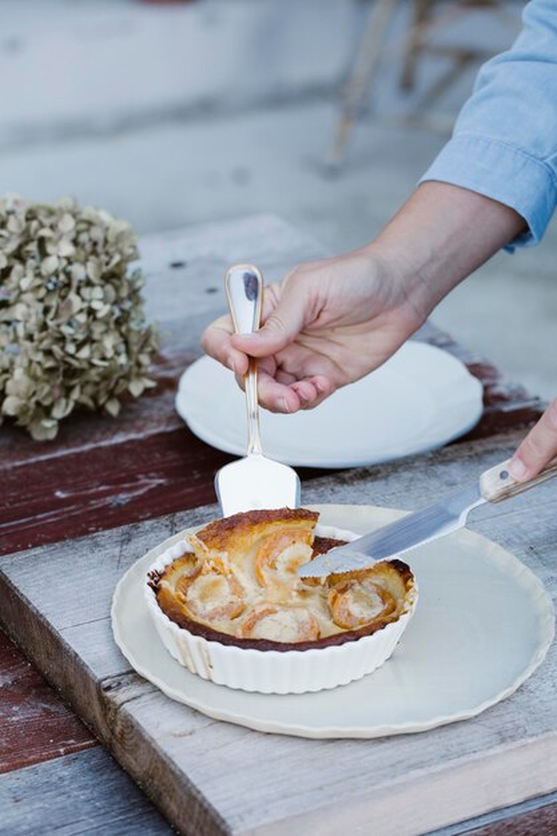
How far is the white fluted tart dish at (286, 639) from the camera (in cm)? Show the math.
Opposite edges: (145, 597), (418, 599)
Physical size ~ 14.1 cm
Apparent size = sqrt((418 - 145)**2 + (599 - 597)**2) = 273 px
Focal length ~ 2090 px
Distance = focal length * physical size / apparent size = 2090 * 14.1 / 273 = 107.9 cm
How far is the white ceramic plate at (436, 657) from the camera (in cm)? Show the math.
Opposite edges: (111, 621), (553, 621)
Physical size ~ 23.0 cm
Apparent size = 553 - 111 = 442 px
Distance = focal length * physical size / apparent size = 2090 * 23.0 / 442 = 108.8 cm
